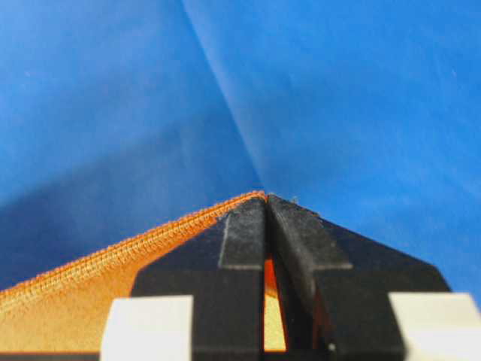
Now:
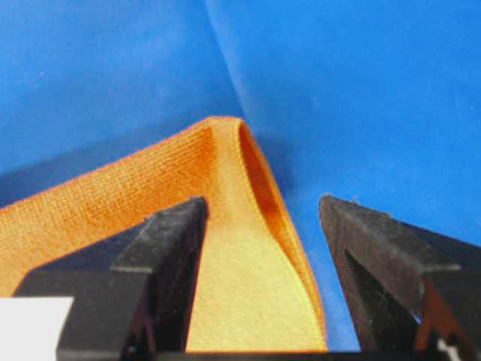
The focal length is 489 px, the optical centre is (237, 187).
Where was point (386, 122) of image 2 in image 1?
[337, 84]
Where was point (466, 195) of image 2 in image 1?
[423, 148]
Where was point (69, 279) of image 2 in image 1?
on the gripper
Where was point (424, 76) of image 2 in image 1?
[372, 34]
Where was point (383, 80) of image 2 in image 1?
[331, 42]
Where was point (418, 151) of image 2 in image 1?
[372, 110]
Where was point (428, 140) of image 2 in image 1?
[381, 98]
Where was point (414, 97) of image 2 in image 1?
[364, 56]
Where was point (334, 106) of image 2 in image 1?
[284, 73]
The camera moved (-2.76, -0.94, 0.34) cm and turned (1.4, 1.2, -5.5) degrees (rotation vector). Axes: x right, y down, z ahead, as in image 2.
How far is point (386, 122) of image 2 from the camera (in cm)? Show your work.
Match in image 1: (337, 84)
Lens distortion: small
Without the rotation = (337, 84) rotated by (-1.4, -1.2, 5.5) degrees = (335, 106)
Parallax in x = 335 − 386 = -51 px
Pixels from centre = 335 − 237 = 98 px
Depth = (focal length × move right − pixels from centre × move ahead) ÷ parallax = (489 × (-2.76) − 98 × 0.34) ÷ (-51) = (-1349.64 − 33.32) ÷ (-51) = -1382.96 ÷ (-51) = 27.1 cm
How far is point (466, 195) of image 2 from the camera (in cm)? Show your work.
Match in image 1: (423, 148)
Lens distortion: small
Without the rotation = (423, 148) rotated by (-1.4, -1.2, 5.5) degrees = (413, 178)
Parallax in x = 413 − 466 = -53 px
Pixels from centre = 413 − 237 = 176 px
Depth = (focal length × move right − pixels from centre × move ahead) ÷ parallax = (489 × (-2.76) − 176 × 0.34) ÷ (-53) = (-1349.64 − 59.84) ÷ (-53) = -1409.48 ÷ (-53) = 26.6 cm
